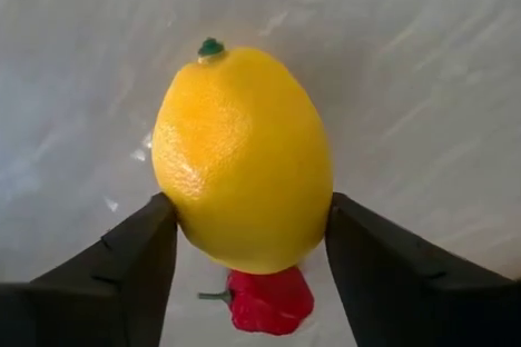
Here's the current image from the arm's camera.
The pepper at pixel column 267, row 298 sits 14 cm from the camera.
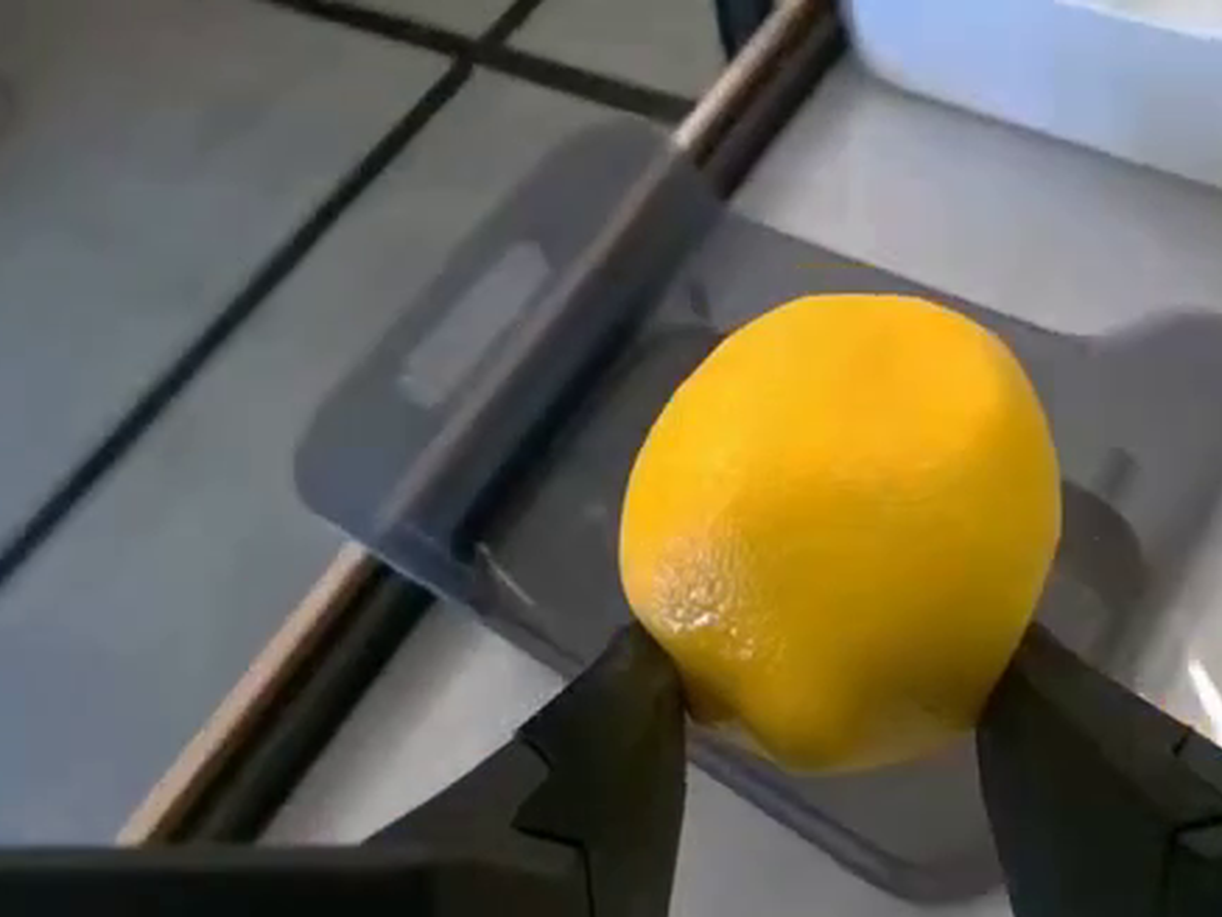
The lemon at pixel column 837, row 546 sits 8 cm from the camera.
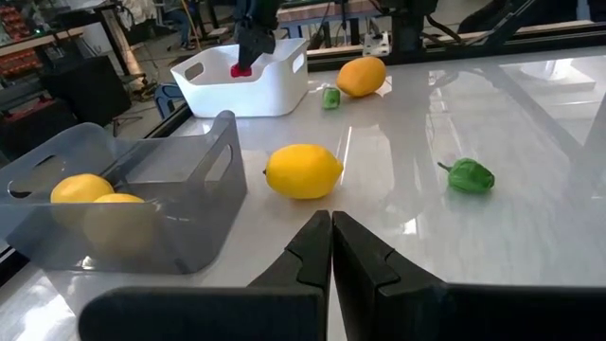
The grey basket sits 22 cm from the camera.
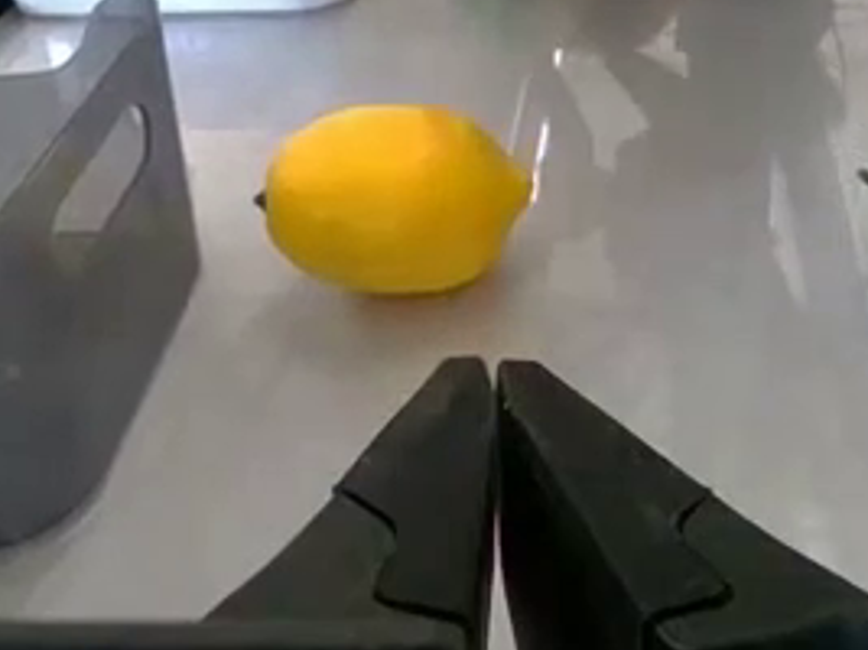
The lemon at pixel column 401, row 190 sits 26 cm from the camera.
